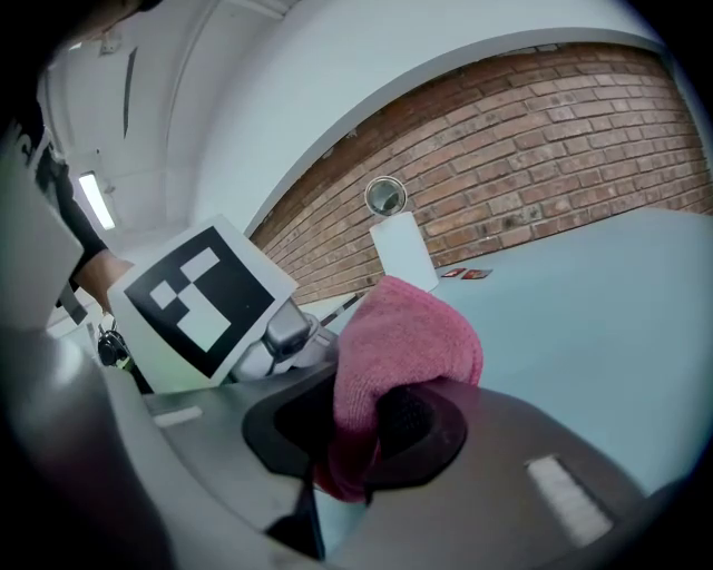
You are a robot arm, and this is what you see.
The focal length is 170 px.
Compared with the surface at 351,355, the surface at 276,245 is farther from the lens by 105.8 centimeters.
For the cloth at pixel 407,335 versus the surface at 460,205, closer to the camera is the cloth at pixel 407,335.
The distance from the camera to the surface at 469,283 comes out to 36.2 centimeters.
The distance from the camera to the surface at 446,167 comes out to 48.7 centimeters.
The distance of the surface at 446,167 from the cloth at pixel 407,335 is about 64.9 centimeters.
The estimated distance from the surface at 267,371 to the surface at 460,205 is 66.6 centimeters.
The surface at 267,371 is at a depth of 8.4 centimeters.
